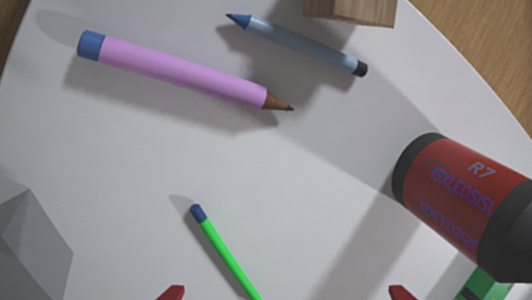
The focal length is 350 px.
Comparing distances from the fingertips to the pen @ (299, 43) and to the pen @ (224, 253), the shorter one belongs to the pen @ (224, 253).
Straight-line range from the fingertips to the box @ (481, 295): 29.8 centimeters.
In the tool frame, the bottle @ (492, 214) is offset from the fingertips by 11.5 centimeters right, 3.5 centimeters up and 0.8 centimeters forward.
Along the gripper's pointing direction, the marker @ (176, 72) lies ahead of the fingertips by 1.7 centimeters.
